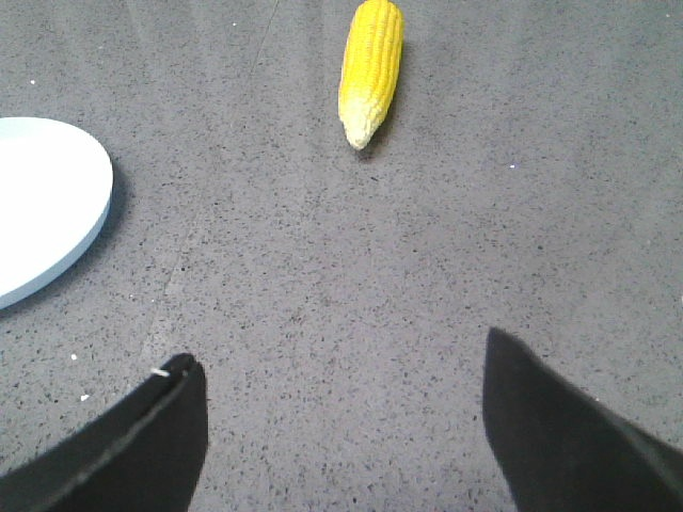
Query: how much up/down does the arm need to go, in the tool frame, to face the corn straight on
A: up 80mm
B: down 80mm
Result: A
Query: How far should I advance the hand so its fingertips are level with the corn?
A: 196mm
B: 376mm
Result: B
Query: Where is the corn left-right relative to the gripper fingers, and how far?
A: right 26mm
B: left 26mm
Result: A
